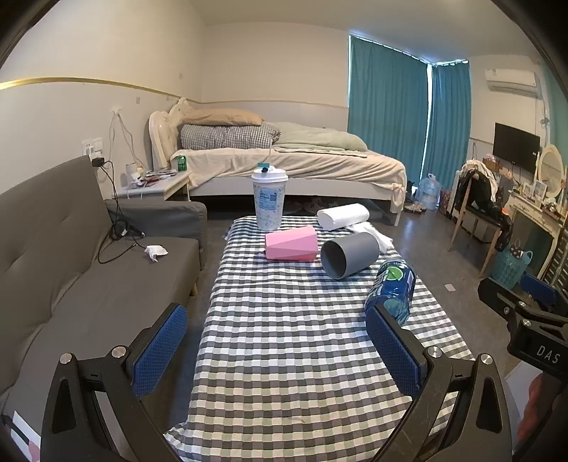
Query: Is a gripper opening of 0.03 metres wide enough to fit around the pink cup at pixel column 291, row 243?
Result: no
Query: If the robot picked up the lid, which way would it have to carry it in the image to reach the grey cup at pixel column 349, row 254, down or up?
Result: down
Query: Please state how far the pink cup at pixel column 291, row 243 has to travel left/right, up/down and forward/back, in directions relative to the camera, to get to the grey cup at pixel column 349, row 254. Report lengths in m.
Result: right by 0.095 metres / down by 0.018 metres / back by 0.054 metres
